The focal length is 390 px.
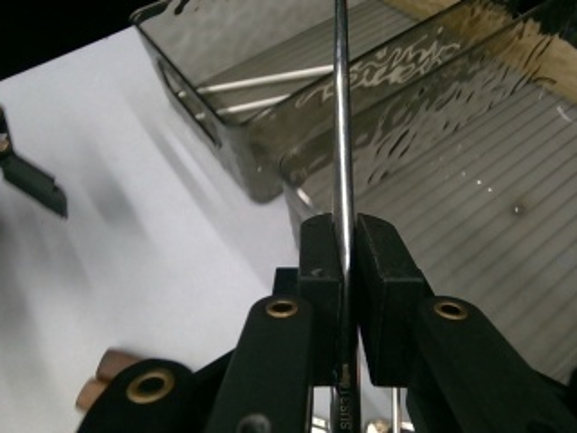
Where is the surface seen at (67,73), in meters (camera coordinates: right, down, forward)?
(-0.216, -0.141, 0.391)

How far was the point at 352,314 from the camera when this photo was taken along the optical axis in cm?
8.6

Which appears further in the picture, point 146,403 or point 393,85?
point 393,85

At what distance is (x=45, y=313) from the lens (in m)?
0.250

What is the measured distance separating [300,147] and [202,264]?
10.8cm

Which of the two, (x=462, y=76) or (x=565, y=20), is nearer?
(x=462, y=76)

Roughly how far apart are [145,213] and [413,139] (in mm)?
195

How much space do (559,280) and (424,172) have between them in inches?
4.19

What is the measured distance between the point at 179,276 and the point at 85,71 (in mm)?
261

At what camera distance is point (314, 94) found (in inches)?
8.96

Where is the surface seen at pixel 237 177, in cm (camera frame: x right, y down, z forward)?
(-3.5, -2.7, 27.5)

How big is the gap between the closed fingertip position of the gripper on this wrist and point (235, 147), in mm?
134

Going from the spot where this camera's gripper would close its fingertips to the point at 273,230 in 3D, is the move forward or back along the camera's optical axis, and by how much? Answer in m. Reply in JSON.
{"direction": "forward", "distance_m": 0.152}

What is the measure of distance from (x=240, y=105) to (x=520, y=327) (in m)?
0.257

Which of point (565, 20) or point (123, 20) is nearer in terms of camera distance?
point (565, 20)

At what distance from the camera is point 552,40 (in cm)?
28.7

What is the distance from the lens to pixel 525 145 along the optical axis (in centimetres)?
27.6

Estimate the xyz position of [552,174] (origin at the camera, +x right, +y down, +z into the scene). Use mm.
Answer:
(181, -29, 260)

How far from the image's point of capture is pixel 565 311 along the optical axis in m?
0.209

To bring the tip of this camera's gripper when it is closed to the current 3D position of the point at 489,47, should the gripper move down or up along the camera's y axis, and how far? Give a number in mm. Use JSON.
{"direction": "up", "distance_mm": 112}

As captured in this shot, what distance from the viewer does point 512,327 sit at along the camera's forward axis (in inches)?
8.18

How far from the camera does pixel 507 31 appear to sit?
0.240 metres

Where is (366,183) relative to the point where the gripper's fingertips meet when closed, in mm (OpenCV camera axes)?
(40, -29, 153)

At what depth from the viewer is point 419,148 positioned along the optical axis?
276 mm

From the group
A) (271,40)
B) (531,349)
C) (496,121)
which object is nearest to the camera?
(531,349)

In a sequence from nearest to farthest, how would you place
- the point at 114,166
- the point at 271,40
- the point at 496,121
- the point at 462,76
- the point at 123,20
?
the point at 462,76
the point at 496,121
the point at 114,166
the point at 271,40
the point at 123,20

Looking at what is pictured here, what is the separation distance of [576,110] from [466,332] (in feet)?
1.030
